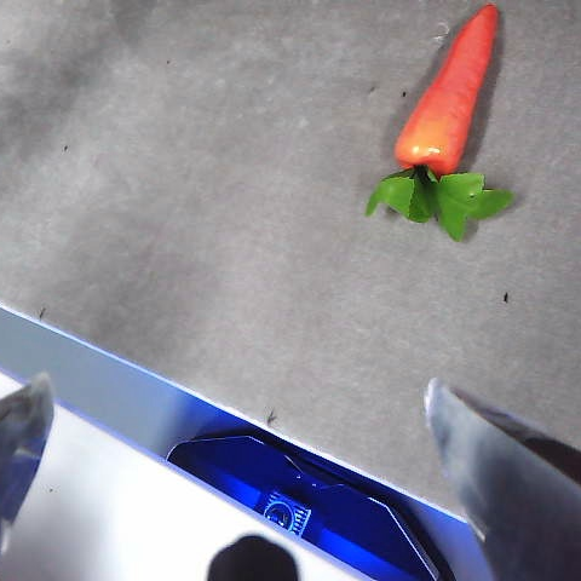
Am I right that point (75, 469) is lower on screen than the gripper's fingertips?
Yep.
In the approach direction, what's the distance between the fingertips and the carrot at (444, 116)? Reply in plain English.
Counting only the direction the gripper points, the carrot at (444, 116) is ahead of the jaw tips by 0.243 metres.
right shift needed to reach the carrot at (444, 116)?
Yep
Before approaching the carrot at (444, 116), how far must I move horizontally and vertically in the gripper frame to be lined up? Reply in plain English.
The in-plane displacement from the gripper axis to the carrot at (444, 116) amounts to 0.126 metres right and 0.049 metres up.
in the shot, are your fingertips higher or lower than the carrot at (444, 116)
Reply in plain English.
In the shot, the fingertips appear lower than the carrot at (444, 116).
